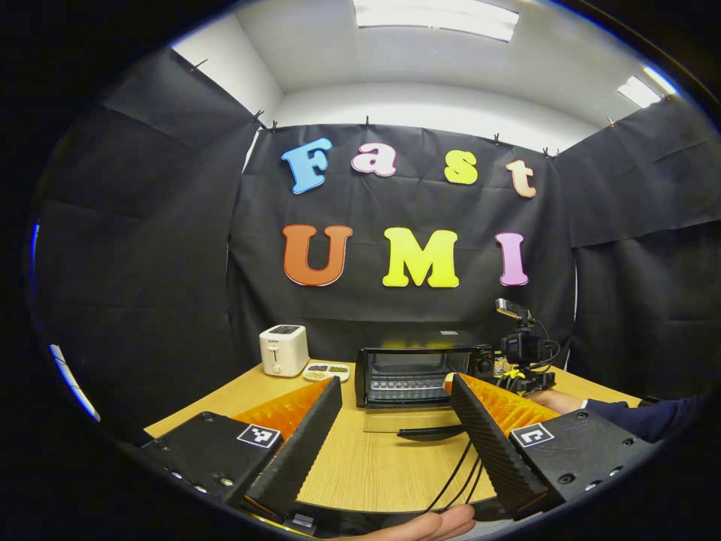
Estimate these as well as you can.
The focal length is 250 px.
Of the point at (348,190) and the point at (398,348), which sits deeper in the scene?
point at (348,190)
How far apart are the point at (348,190) and the point at (545,137) in real space, point to point (inches)? Round it. Number only.
61
ok so the point at (276,403) and the point at (404,185), which one is further away from the camera in this shot
point at (404,185)
the depth at the point at (545,137) (inches)? Round it. Number only.
44
So how far away from us is the point at (360,143) in this picture (inches)? Round it. Number only.
45
camera to the point at (405,190) distance pls
Answer in inches. Round it. Number only.
43
For the log: distance between the point at (360,143) and the point at (405,190) (inches)? Round it. Number only.
16
Let me check the distance from the point at (276,403) to the point at (398,348). Answer in inches. Round it. Number only.
18
